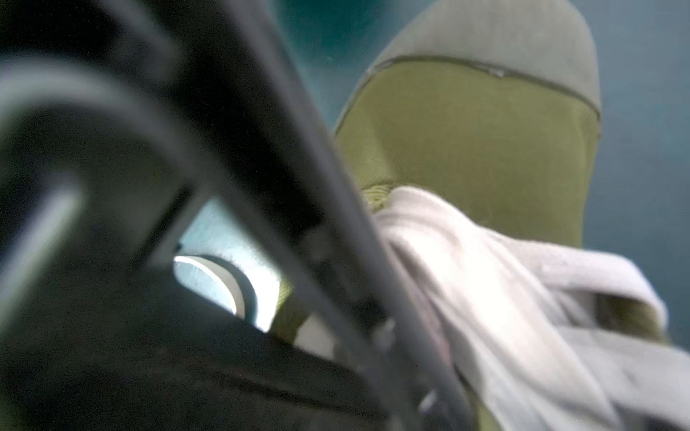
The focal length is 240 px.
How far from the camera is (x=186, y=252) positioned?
6.39 inches

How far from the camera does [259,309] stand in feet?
0.484

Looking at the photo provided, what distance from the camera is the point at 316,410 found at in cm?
3.9

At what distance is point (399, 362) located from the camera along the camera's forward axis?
1.70 inches

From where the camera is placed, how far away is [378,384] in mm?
45
